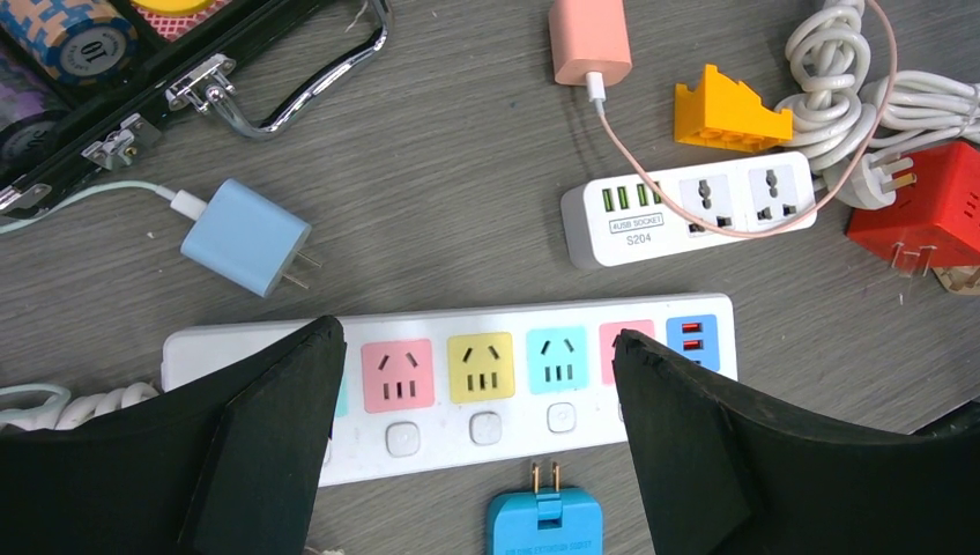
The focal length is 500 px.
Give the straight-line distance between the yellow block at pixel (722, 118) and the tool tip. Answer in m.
0.233 metres.
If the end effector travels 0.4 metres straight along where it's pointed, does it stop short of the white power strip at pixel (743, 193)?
No.
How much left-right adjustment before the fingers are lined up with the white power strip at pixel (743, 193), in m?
Right: 0.156 metres.
